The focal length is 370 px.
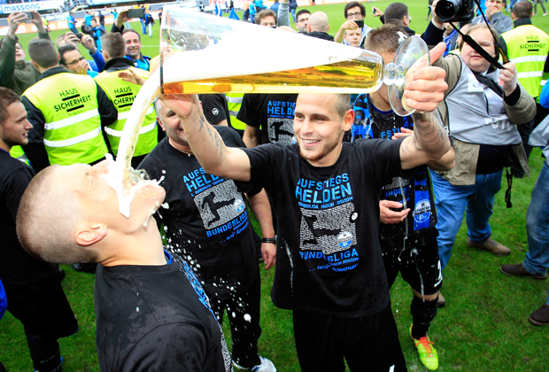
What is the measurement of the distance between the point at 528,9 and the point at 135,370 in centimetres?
709

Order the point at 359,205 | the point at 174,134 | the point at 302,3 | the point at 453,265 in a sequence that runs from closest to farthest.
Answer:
the point at 359,205 → the point at 174,134 → the point at 453,265 → the point at 302,3

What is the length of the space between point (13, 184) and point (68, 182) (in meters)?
1.60

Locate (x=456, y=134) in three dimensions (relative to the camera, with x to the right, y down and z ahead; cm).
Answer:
(160, -45, 323)

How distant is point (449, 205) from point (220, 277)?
86.0 inches

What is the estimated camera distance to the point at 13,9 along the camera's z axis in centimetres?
3195

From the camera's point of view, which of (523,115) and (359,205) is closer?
(359,205)

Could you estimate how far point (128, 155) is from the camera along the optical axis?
1411 millimetres

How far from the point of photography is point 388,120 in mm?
2664

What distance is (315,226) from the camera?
2021mm

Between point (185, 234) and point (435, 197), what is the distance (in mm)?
2405

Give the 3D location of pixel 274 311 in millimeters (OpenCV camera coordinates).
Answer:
(-4, 1246, 3664)

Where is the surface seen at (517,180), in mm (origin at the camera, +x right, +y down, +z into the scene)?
(3746, -89, 5680)

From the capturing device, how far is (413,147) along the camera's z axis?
187cm

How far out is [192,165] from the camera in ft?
8.05

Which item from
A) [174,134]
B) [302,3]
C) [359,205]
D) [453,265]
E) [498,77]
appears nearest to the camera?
[359,205]

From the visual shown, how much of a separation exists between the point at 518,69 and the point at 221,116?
433cm

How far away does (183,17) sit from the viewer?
138 centimetres

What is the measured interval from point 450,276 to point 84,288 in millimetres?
4034

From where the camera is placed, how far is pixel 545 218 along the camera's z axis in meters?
3.41

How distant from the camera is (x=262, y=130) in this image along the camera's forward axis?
3984mm

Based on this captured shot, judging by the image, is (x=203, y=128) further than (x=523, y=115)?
No

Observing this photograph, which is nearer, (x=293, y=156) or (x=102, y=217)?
(x=102, y=217)
